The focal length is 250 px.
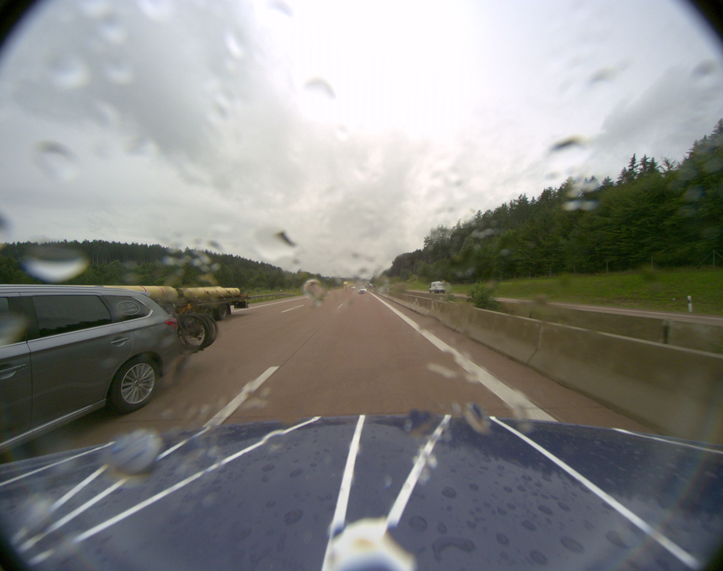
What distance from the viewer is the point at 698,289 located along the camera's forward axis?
20735 mm

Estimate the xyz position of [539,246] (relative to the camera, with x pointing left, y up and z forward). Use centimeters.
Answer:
(-3466, 814, 5000)

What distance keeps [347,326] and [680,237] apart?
38.0m

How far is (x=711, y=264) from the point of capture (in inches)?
918

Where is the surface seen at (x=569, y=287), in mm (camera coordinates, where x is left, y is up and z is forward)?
(-27463, 78, 33717)

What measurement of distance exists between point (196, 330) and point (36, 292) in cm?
412

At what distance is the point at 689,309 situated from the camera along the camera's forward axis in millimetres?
16427

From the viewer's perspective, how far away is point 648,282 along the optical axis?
2535cm

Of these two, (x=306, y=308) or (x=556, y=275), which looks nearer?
(x=306, y=308)

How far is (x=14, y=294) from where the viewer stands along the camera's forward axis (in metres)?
5.31

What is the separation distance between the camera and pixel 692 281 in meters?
22.2

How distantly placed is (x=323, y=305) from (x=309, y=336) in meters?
13.2

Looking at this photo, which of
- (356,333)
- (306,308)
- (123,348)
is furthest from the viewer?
(306,308)

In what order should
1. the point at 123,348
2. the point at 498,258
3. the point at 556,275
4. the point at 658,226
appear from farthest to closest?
the point at 498,258, the point at 556,275, the point at 658,226, the point at 123,348

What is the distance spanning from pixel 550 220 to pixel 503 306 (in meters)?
51.8

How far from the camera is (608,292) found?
2760 centimetres

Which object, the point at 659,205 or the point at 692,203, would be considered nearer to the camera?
the point at 692,203

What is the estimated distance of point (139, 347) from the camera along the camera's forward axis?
3.41 metres

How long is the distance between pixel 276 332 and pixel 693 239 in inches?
1604

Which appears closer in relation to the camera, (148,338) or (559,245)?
(148,338)

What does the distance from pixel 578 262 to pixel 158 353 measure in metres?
49.6

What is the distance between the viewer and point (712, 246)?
23.8 metres

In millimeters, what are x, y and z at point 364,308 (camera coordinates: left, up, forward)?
(-150, -1410, 17489)
